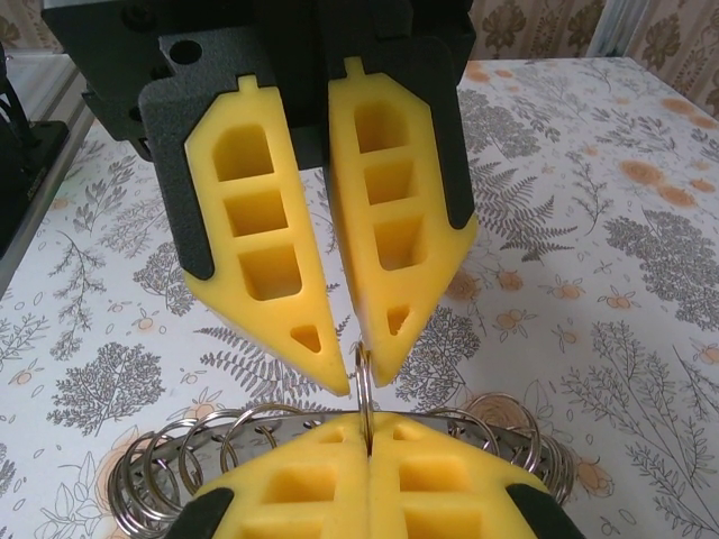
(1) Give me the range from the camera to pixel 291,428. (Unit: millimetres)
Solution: 235 mm.
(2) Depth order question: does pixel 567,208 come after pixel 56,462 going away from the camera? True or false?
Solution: True.
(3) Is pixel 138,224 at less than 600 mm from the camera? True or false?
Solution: True.
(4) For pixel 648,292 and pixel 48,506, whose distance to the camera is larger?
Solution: Pixel 648,292.
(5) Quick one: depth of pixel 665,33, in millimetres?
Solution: 614 mm.
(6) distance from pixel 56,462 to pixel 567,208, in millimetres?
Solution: 410 mm.
